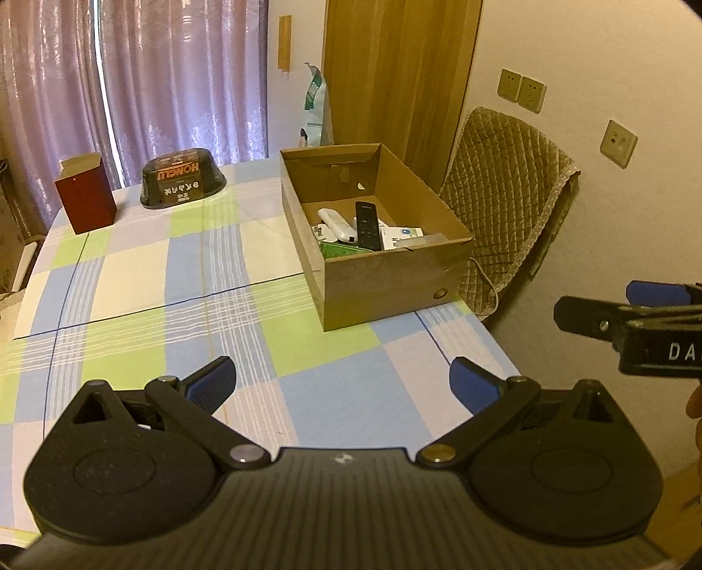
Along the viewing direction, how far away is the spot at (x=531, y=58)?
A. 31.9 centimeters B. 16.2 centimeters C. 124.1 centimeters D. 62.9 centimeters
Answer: D
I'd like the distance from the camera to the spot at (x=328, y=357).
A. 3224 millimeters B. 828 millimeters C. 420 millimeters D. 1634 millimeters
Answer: C
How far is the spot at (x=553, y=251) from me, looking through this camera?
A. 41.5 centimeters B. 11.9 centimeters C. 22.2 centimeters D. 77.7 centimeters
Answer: D
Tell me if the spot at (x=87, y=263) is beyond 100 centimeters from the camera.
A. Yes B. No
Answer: B
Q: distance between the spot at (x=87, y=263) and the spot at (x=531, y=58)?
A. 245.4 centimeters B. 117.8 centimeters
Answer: B
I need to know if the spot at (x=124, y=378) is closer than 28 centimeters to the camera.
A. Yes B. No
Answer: B
